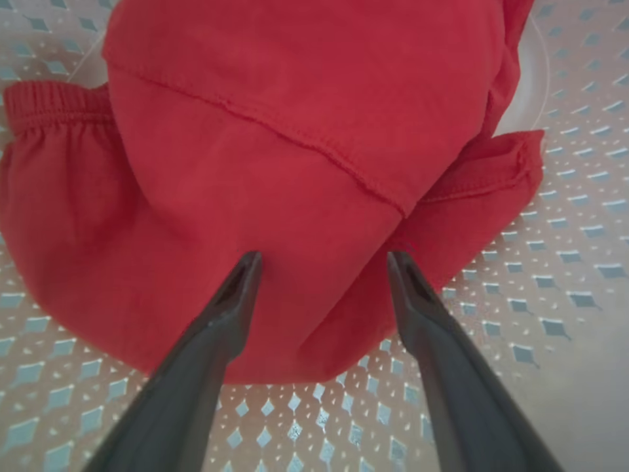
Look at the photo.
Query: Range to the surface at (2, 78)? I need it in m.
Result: Approximately 0.132 metres.
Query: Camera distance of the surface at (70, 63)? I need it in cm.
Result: It's about 15.6 centimetres away.
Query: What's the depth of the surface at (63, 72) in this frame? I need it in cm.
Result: Its depth is about 15.5 centimetres.
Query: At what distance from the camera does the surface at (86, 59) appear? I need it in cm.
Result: It's roughly 16.1 centimetres from the lens.
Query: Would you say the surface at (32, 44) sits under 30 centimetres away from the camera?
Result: Yes.
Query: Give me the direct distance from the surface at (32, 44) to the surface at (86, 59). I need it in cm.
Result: The distance is about 2.6 centimetres.
